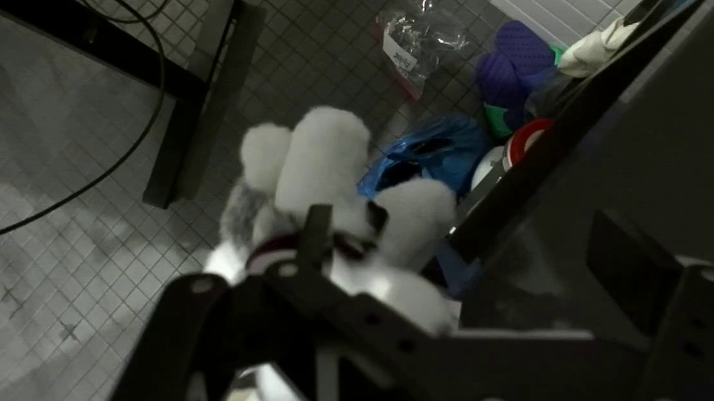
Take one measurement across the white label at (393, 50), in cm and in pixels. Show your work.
Actual span ≈ 9.3 cm
Endpoints: (383, 41), (412, 68)
Span in the image = sqrt((412 - 383)^2 + (68 - 41)^2) = 40 px
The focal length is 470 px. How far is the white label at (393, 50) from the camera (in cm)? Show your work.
Depth = focal length * actual span / span in the image = 470 * 9.3 / 40 = 109.3 cm
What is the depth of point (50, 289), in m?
1.210
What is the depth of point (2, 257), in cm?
123.5
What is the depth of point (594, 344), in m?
0.094
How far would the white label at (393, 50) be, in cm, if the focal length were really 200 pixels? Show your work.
Depth = focal length * actual span / span in the image = 200 * 9.3 / 40 = 46.5 cm
